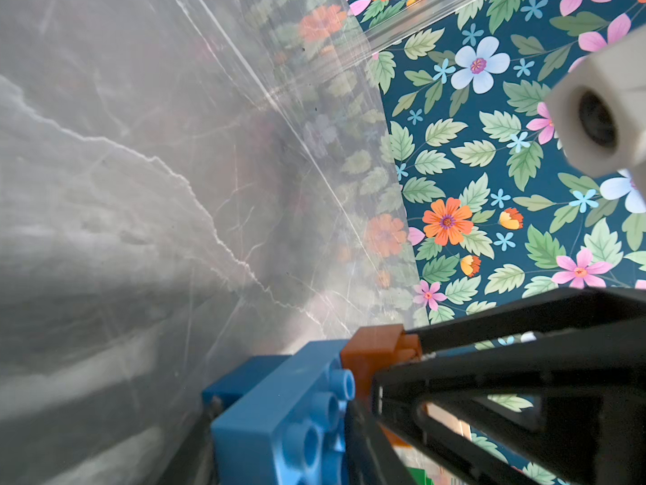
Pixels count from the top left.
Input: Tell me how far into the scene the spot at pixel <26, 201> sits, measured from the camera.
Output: 0.056 m
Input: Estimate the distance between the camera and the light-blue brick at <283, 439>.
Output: 0.066 m
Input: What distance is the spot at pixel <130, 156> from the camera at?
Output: 0.080 m
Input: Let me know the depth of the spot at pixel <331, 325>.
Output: 0.181 m
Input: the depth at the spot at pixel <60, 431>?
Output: 0.055 m
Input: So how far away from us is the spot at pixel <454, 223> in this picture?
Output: 0.614 m
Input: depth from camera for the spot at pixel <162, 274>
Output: 0.083 m
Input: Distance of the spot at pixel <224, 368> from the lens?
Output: 0.098 m
